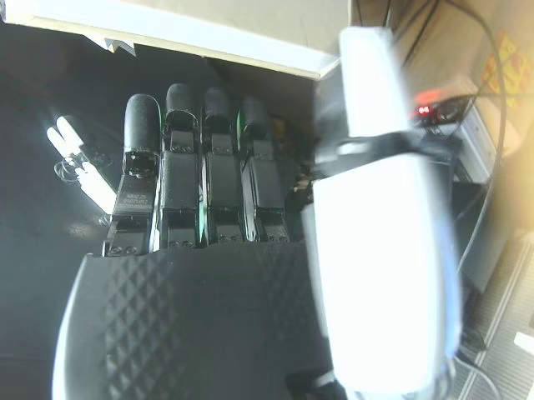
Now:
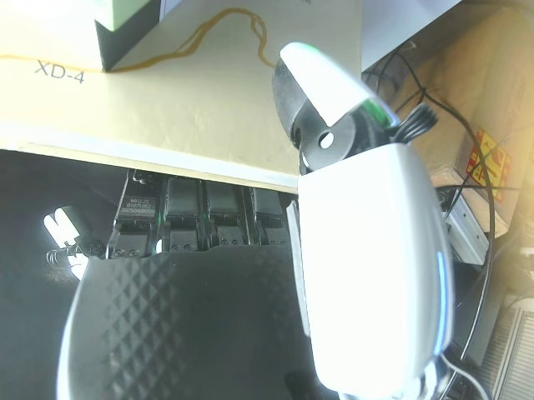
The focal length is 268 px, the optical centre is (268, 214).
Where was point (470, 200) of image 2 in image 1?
[483, 111]
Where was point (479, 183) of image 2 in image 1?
[495, 92]
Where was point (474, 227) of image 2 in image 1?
[486, 142]
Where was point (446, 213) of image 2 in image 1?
[457, 125]
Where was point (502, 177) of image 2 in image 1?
[520, 85]
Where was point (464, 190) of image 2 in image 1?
[478, 99]
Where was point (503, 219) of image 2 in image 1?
[517, 131]
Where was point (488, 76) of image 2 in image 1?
out of view
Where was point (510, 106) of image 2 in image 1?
out of view
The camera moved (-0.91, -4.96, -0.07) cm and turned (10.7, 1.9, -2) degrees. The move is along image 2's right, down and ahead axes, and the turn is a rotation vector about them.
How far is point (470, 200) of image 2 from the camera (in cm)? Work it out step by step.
In image 1: (483, 111)
Lens distortion: too large to triangulate
Estimated depth ~ 43.1 cm
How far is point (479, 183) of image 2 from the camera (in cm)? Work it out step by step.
In image 1: (495, 92)
Lens distortion: too large to triangulate
Estimated depth ~ 42.9 cm
